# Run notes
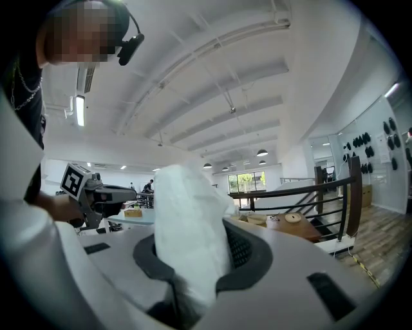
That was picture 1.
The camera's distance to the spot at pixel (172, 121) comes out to 3.1 m.
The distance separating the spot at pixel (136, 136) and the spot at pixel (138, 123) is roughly 0.9 m.
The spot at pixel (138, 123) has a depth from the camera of 3.1 m.
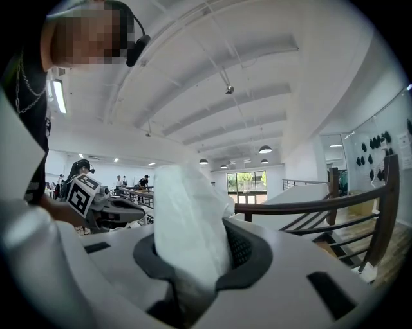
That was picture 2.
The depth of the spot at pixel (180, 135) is 5.2 m.
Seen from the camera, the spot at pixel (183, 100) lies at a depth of 2.7 m.
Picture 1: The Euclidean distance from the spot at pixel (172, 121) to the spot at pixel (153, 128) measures 1.2 m.
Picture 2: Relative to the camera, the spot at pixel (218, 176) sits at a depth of 7.1 m.
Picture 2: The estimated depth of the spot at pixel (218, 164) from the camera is 7.1 m.
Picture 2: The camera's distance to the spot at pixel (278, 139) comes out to 4.9 m.
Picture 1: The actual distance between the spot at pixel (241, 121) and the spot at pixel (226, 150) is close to 2.5 m.
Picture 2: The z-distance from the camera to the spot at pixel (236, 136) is 5.2 m.
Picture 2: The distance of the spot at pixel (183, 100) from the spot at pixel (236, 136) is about 3.5 m.
